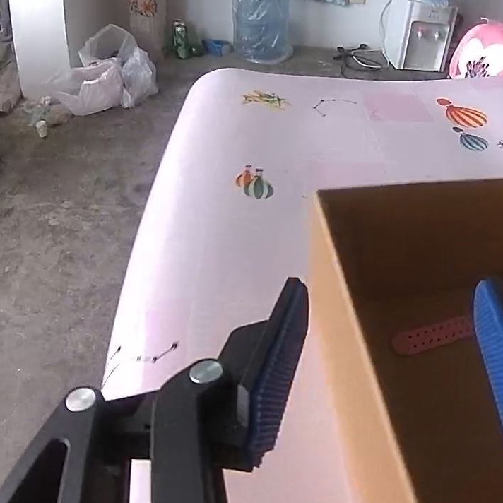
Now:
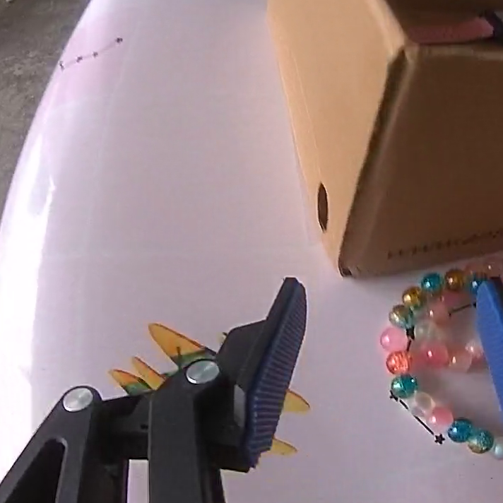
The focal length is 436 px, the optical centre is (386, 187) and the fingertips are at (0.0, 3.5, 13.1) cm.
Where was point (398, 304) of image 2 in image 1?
out of view
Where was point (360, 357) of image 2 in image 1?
out of view
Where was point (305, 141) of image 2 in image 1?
[356, 480]
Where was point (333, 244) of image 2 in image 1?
out of view
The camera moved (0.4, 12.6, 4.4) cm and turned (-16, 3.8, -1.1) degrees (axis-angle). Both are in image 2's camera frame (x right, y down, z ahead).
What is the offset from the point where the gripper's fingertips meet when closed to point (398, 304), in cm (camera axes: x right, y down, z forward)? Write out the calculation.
Match in image 1: out of view, so can't triangulate
Depth ≈ 17.9 cm
Right of the camera = (x - centre x) × depth / focal length = (398 - 386) × 17.9 / 436 = 0.5 cm
Down from the camera = (y - centre y) × depth / focal length = (304 - 187) × 17.9 / 436 = 4.8 cm
From the fingertips = (right, down, depth) - fingertips = (0.5, 4.8, 17.9) - (0.0, 3.5, 13.1) = (0.5, 1.3, 4.8) cm
Would closing now pinch that exact spot? no
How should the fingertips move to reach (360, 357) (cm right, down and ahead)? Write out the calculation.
Match in image 1: out of view, so can't triangulate
Depth ≈ 16.1 cm
Right of the camera ≈ -1.0 cm
Down from the camera ≈ 6.6 cm
From the fingertips = (right, down, depth) - fingertips = (-1.0, 6.6, 16.1) - (0.0, 3.5, 13.1) = (-1.0, 3.1, 3.0) cm
Would closing now pinch that exact spot? no
